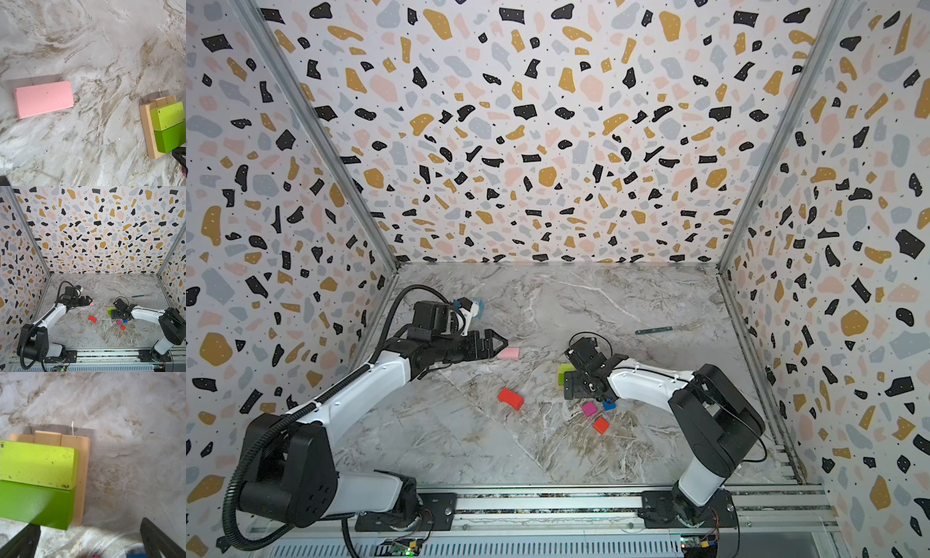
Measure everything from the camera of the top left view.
Whats the length of the pink block at x=44, y=98

0.061 metres.

